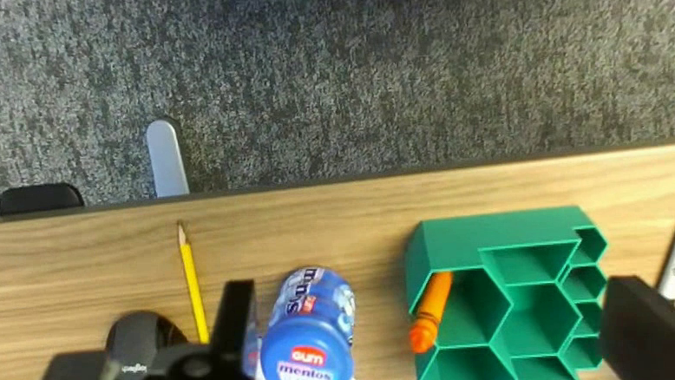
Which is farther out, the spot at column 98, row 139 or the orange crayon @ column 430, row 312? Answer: spot at column 98, row 139
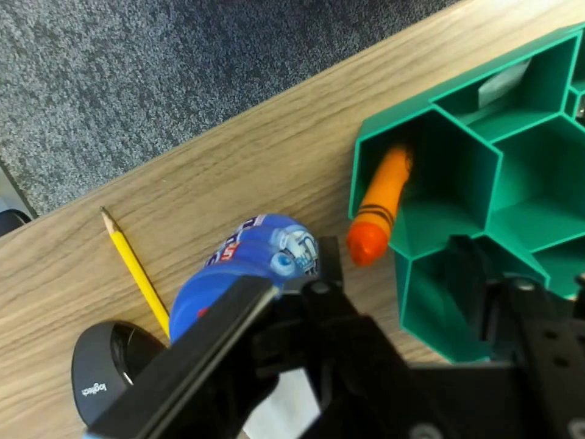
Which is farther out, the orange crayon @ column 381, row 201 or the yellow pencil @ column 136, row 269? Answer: yellow pencil
